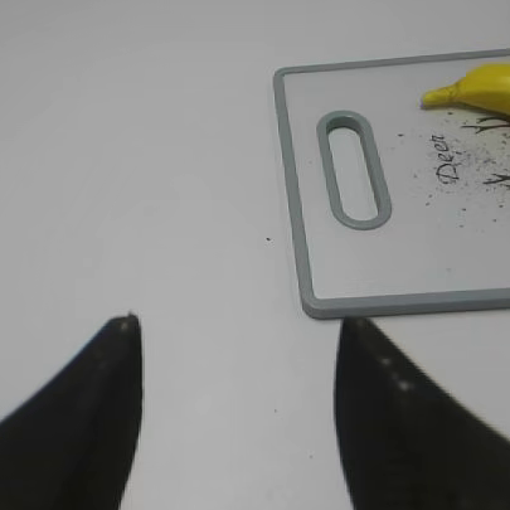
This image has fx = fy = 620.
tool tip to the board at (451, 294), distance please
No need to be exact. Answer: Around 284 mm to the board at (451, 294).
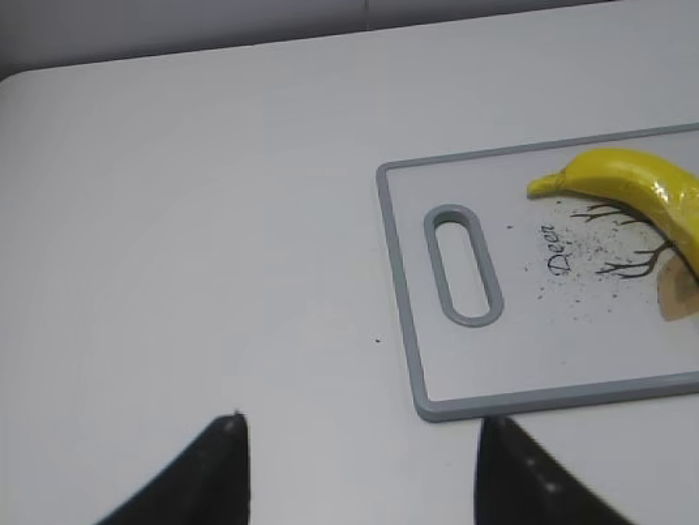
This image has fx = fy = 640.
tool tip to the board at (451, 379), distance please
No need to be exact. Answer: Around 269 mm to the board at (451, 379).
